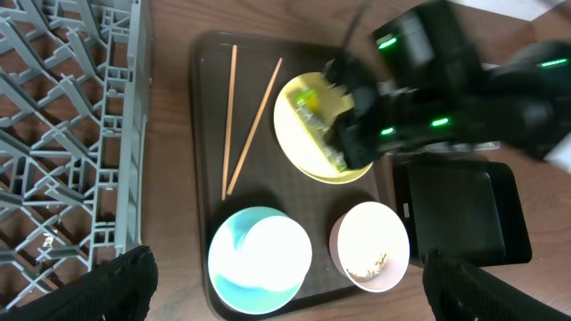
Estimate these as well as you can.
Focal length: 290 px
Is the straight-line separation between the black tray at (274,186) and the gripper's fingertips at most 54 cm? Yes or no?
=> Yes
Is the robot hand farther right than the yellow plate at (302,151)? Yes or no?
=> No
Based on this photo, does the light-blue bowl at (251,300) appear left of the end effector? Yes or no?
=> Yes
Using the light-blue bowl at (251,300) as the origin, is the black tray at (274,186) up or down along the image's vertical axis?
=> Up
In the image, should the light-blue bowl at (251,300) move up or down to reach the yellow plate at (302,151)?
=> Up
